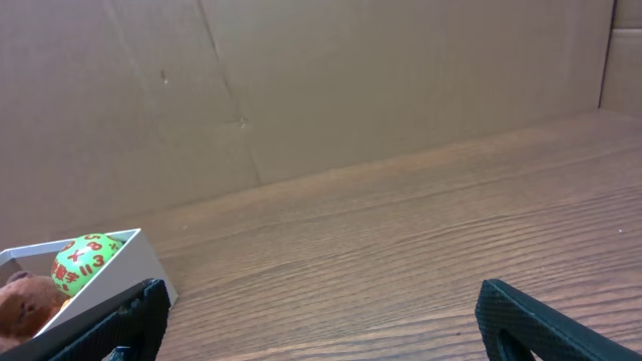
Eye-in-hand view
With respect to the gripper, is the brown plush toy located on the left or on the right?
Confirmed: left.

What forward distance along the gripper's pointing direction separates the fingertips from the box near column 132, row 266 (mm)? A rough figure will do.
196 millimetres forward.

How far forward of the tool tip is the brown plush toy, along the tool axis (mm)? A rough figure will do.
It's 163 millimetres.

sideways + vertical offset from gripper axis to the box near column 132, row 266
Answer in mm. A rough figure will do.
Move 194 millimetres to the left and 151 millimetres down.

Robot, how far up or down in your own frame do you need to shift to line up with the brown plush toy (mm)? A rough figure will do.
Offset is 167 millimetres down.

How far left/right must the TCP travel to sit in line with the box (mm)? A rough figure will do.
194 millimetres to the left, more or less.

